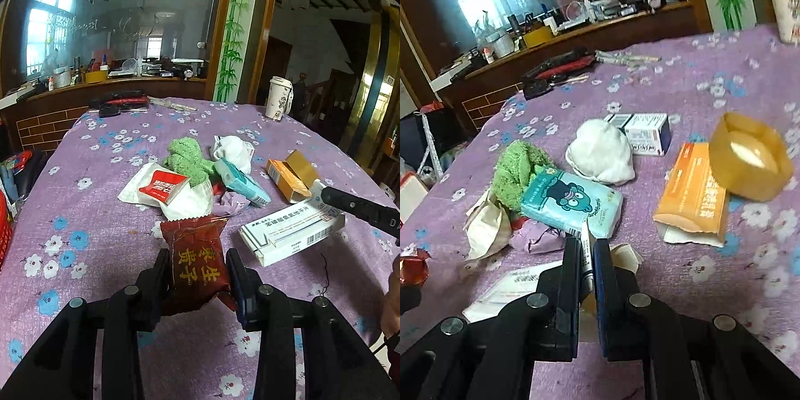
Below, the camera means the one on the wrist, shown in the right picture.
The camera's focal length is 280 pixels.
The true length of the cartoon bear at (571,203), not its pixel size, is 40 mm.
The estimated depth of the orange box at (694,201) from the camera is 185 mm.
Measured from the camera, the cartoon bear at (571,203) is 219 mm away.
